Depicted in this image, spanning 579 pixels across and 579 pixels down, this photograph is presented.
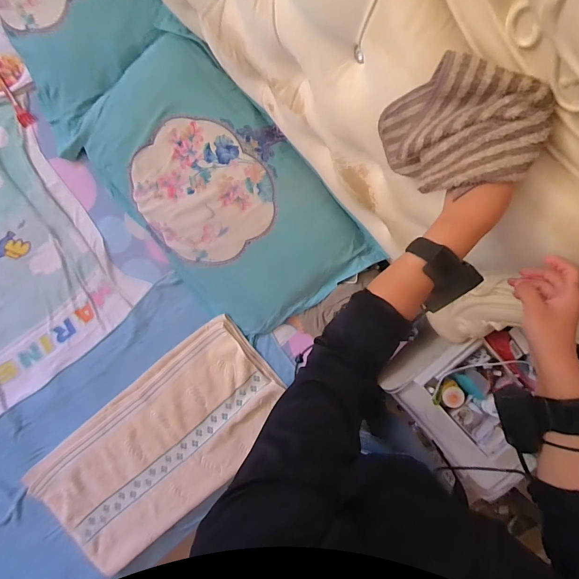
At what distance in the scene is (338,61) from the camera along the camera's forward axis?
49.5 cm

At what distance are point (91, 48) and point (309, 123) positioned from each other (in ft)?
1.801

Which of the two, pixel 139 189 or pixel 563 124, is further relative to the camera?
pixel 139 189

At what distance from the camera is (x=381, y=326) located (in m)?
0.380

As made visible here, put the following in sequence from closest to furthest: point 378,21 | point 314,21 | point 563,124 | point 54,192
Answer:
point 563,124 < point 378,21 < point 314,21 < point 54,192

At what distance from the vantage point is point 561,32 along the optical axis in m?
0.291

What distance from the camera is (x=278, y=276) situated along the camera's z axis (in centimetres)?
84.7

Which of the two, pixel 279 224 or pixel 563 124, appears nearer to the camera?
pixel 563 124

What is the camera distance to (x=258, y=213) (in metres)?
0.825

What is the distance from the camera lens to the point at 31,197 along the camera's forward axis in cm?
89.3

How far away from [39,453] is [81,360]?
265 mm

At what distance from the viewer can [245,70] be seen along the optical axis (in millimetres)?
715

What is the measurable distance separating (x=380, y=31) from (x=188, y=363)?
790mm

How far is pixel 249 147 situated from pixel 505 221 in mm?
578

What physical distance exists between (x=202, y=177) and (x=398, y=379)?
2.371 feet

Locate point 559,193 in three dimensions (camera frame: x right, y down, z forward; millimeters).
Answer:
(300, -107, 395)

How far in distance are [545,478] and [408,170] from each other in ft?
1.316

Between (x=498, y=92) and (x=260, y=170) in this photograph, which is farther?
(x=260, y=170)

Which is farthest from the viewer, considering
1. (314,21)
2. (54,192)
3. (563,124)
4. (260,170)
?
(54,192)

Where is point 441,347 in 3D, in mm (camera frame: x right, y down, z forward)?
(401, 155, 919)

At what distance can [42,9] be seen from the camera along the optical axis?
78.1 centimetres

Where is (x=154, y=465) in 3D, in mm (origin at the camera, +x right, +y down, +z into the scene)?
(-358, 468, 911)

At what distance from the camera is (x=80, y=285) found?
0.918 meters
